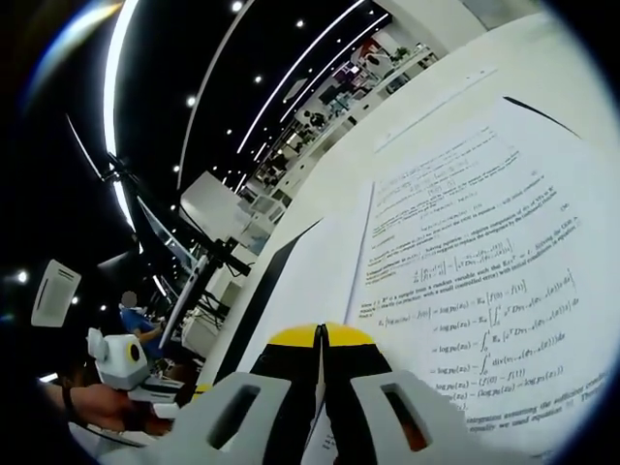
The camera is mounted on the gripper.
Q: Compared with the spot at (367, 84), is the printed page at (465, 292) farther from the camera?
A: No
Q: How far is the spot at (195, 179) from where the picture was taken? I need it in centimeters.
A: 436.7 cm
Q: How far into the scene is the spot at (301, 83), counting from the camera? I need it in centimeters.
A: 487.9 cm
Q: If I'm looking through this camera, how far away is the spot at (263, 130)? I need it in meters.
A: 5.209 m
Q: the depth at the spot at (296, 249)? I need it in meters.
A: 0.330 m
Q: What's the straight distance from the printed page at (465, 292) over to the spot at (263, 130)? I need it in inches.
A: 244.9 in
